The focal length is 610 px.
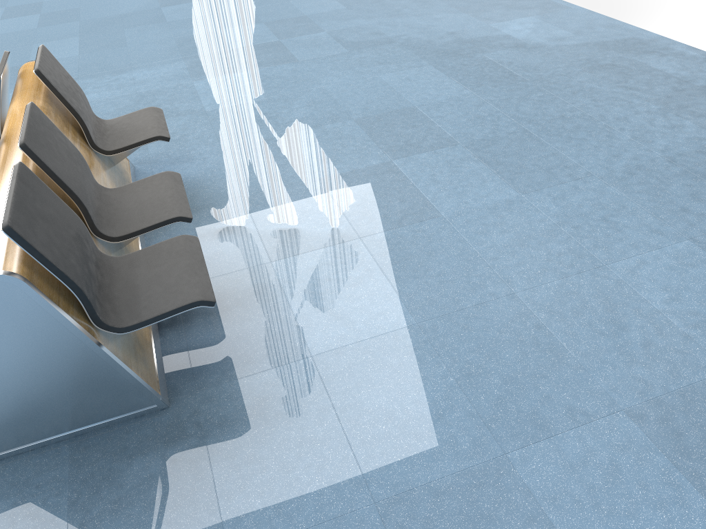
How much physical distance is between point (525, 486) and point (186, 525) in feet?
3.72

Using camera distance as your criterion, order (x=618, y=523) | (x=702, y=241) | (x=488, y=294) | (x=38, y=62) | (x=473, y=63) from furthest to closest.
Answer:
(x=473, y=63) > (x=38, y=62) > (x=702, y=241) > (x=488, y=294) > (x=618, y=523)

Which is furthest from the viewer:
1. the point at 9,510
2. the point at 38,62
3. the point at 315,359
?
the point at 38,62

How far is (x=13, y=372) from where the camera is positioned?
6.92 ft

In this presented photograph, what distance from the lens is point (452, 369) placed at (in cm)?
248

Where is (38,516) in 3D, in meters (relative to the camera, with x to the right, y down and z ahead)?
(-1.07, 0.86, 2.09)

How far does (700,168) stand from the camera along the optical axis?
3.58m

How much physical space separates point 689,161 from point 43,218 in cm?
347

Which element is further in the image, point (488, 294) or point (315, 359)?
point (488, 294)

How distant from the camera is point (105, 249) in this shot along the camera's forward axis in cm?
277

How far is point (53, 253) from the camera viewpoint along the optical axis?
2.07m

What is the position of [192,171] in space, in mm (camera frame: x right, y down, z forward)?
(-1060, -613, 4042)

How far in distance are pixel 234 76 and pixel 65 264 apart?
1290mm

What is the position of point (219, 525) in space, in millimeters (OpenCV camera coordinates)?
(-439, 858, 2011)

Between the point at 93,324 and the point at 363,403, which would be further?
the point at 363,403

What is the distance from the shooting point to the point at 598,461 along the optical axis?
2.09m

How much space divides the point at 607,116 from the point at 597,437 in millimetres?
2775

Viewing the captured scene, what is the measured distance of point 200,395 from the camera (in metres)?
2.47

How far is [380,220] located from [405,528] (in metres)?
1.81

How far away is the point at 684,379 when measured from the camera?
2344 millimetres

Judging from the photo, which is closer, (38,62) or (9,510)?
(9,510)

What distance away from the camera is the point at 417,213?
135 inches

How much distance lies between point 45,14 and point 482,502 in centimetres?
837
